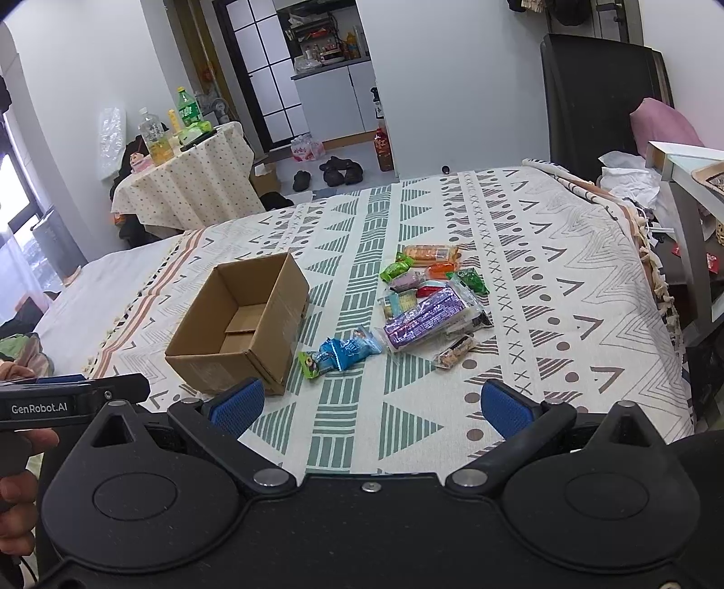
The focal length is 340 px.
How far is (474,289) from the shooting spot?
48.2 cm

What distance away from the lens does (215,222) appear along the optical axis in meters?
1.16

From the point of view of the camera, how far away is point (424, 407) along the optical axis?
0.37m

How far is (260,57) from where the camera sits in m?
2.67

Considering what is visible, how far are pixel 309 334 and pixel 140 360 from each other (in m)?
0.38

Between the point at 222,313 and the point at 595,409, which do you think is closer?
the point at 595,409

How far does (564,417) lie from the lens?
7.6cm

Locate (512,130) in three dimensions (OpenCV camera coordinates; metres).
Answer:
(0.750, -0.881, 1.518)

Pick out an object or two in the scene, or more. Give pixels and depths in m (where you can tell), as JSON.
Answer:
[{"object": "black chair", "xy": [602, 100], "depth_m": 0.580}, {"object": "blue packet", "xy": [346, 354], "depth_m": 0.430}, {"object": "purple pack", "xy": [426, 320], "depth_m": 0.418}, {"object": "white side table", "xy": [693, 190]}]

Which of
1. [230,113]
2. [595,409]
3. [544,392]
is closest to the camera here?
[595,409]

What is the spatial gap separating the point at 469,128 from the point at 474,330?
4.933ft

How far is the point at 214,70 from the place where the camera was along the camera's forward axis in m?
2.67

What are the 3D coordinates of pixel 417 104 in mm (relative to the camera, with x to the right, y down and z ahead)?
(239, -981, 1509)

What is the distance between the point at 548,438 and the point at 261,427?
403 millimetres

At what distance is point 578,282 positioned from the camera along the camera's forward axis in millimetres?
440

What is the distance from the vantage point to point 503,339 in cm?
41.0

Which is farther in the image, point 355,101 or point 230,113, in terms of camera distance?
point 230,113

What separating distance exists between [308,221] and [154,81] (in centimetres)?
162.7
